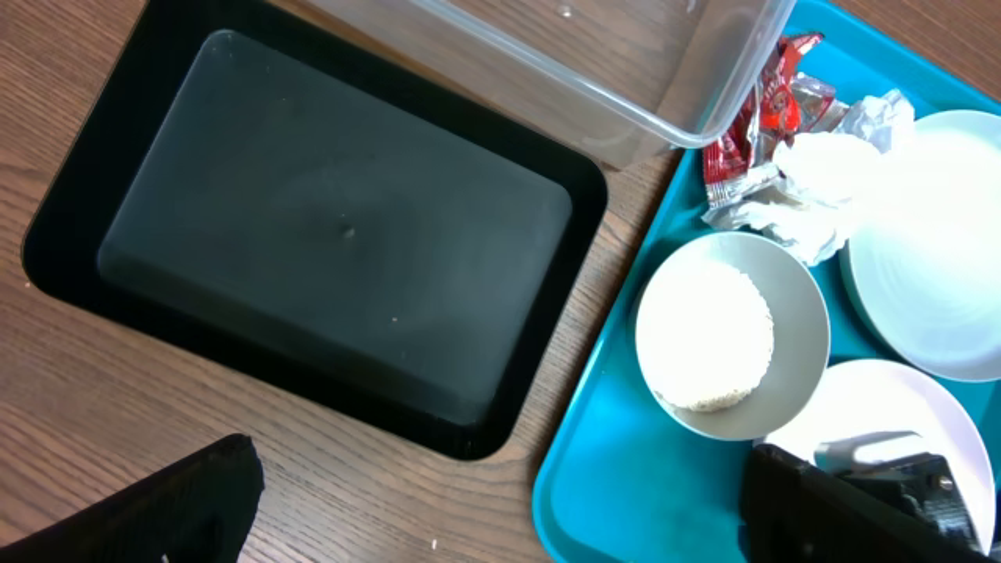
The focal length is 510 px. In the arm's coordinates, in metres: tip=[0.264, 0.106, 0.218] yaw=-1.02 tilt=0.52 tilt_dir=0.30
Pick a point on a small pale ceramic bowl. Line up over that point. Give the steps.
Small pale ceramic bowl: pixel (759, 415)
Spot straight below the gripper: (450, 354)
Error right in the picture ≈ 0.187 m
Error up in the picture ≈ -0.035 m
Picture right, in the arm's axes = (cos(yaw), sin(yaw)) = (cos(-1.02), sin(-1.02)) = (0.523, -0.852)
Picture up, in the arm's axes = (-sin(yaw), cos(yaw)) = (0.852, 0.523)
Move = error right × picture right + error up × picture up = 0.187 × (0.523, -0.852) + (-0.035) × (0.852, 0.523) = (0.068, -0.178) m
New position = tip + move = (0.264, 0.106) + (0.068, -0.178) = (0.332, -0.072) m
Distance to move = √(0.068² + (-0.178)²) = 0.191 m
Lined up before moving (within 0.02 m)? 0.191 ≥ 0.02, so no
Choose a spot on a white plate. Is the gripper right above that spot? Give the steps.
White plate: pixel (923, 257)
Spot straight below the gripper: (450, 354)
Error right in the picture ≈ 0.336 m
Error up in the picture ≈ 0.067 m
Picture right, in the arm's axes = (cos(yaw), sin(yaw)) = (cos(-1.02), sin(-1.02)) = (0.523, -0.852)
Picture up, in the arm's axes = (-sin(yaw), cos(yaw)) = (0.852, 0.523)
Move = error right × picture right + error up × picture up = 0.336 × (0.523, -0.852) + 0.067 × (0.852, 0.523) = (0.233, -0.251) m
New position = tip + move = (0.264, 0.106) + (0.233, -0.251) = (0.497, -0.145) m
Distance to move = √(0.233² + (-0.251)²) = 0.342 m
Lined up (within 0.02 m)? 0.342 ≥ 0.02, so no
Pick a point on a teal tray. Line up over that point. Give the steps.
Teal tray: pixel (637, 484)
Spot straight below the gripper: (450, 354)
Error right in the picture ≈ 0.122 m
Error up in the picture ≈ -0.084 m
Picture right, in the arm's axes = (cos(yaw), sin(yaw)) = (cos(-1.02), sin(-1.02)) = (0.523, -0.852)
Picture up, in the arm's axes = (-sin(yaw), cos(yaw)) = (0.852, 0.523)
Move = error right × picture right + error up × picture up = 0.122 × (0.523, -0.852) + (-0.084) × (0.852, 0.523) = (-0.008, -0.148) m
New position = tip + move = (0.264, 0.106) + (-0.008, -0.148) = (0.256, -0.042) m
Distance to move = √((-0.008)² + (-0.148)²) = 0.148 m
Lined up before moving (within 0.02 m)? 0.148 ≥ 0.02, so no
